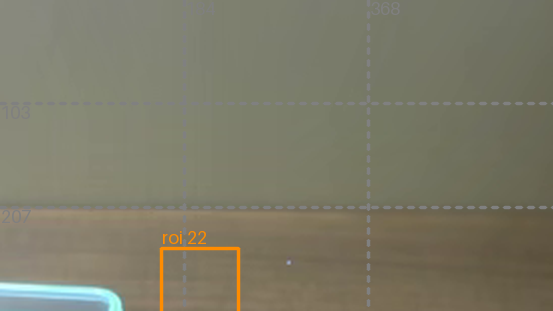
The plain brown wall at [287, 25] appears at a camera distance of 592 millimeters.
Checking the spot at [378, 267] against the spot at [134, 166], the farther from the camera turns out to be the spot at [134, 166].
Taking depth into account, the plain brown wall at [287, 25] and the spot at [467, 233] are 244 millimeters apart.
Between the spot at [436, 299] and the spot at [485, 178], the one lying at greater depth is the spot at [485, 178].
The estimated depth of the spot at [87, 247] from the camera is 586 millimeters.
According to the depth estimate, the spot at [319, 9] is 585 millimeters from the camera.
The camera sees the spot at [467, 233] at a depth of 580 millimeters.
